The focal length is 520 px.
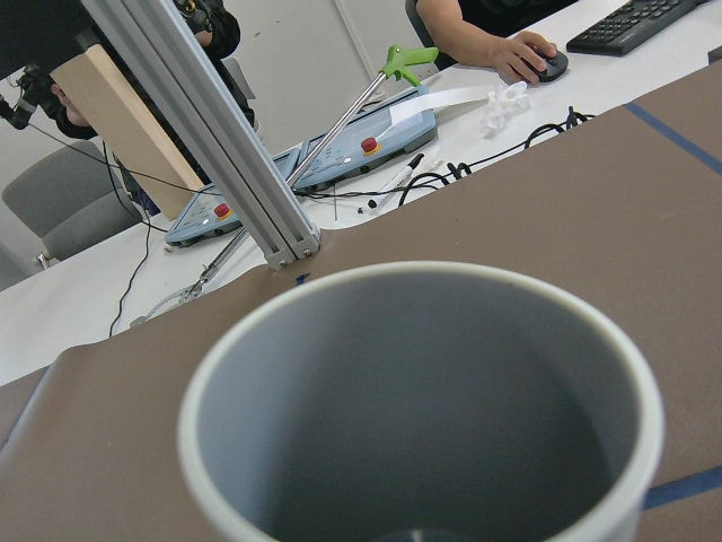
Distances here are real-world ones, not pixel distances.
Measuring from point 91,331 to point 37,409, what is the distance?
0.377 m

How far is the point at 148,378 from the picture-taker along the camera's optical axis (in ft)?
1.898

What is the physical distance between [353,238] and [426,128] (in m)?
0.407

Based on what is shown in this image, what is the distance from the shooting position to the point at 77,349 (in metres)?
0.711

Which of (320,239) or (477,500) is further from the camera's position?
(320,239)

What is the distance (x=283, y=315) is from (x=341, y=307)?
15mm

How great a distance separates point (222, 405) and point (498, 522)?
0.090m

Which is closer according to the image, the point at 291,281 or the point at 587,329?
the point at 587,329

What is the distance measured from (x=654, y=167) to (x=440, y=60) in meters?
0.890

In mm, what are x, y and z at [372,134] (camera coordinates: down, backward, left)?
(-257, -999, -20)

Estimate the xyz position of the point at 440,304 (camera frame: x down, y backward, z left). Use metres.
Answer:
(0.009, -0.132, -0.020)

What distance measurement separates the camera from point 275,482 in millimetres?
129

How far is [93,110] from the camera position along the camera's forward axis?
1.103m

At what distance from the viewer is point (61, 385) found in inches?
25.83

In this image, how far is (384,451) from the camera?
5.94 inches

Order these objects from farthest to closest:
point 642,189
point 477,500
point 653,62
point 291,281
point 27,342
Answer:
point 27,342
point 653,62
point 291,281
point 642,189
point 477,500

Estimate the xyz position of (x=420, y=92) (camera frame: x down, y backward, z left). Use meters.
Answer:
(-0.359, -1.056, -0.117)

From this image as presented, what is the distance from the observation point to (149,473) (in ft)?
1.513

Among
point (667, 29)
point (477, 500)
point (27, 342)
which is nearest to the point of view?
point (477, 500)

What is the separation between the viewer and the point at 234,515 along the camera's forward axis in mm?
84

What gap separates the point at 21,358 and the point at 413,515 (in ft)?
3.694

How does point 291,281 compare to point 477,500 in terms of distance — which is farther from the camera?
point 291,281

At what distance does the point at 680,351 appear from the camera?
1.070 ft
